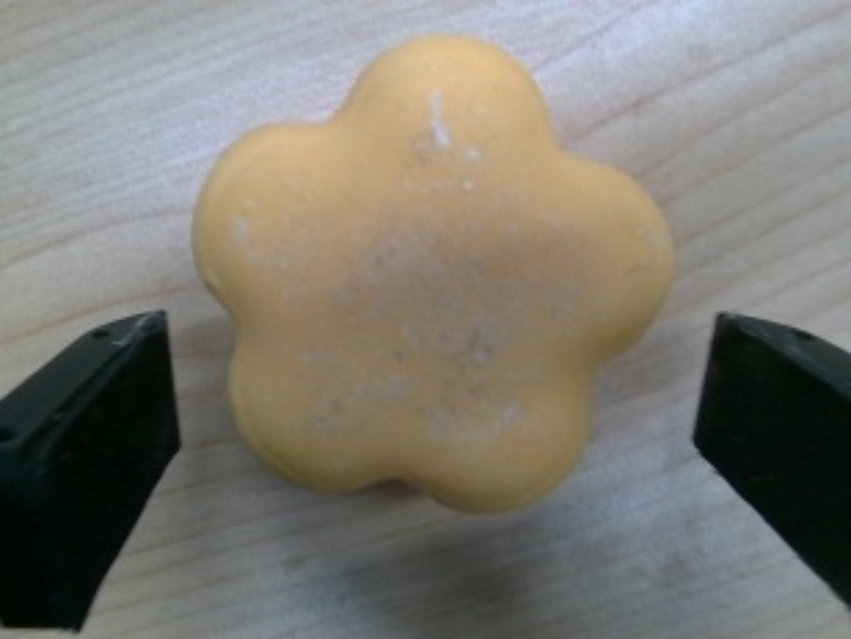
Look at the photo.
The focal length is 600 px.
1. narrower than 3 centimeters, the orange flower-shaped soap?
no
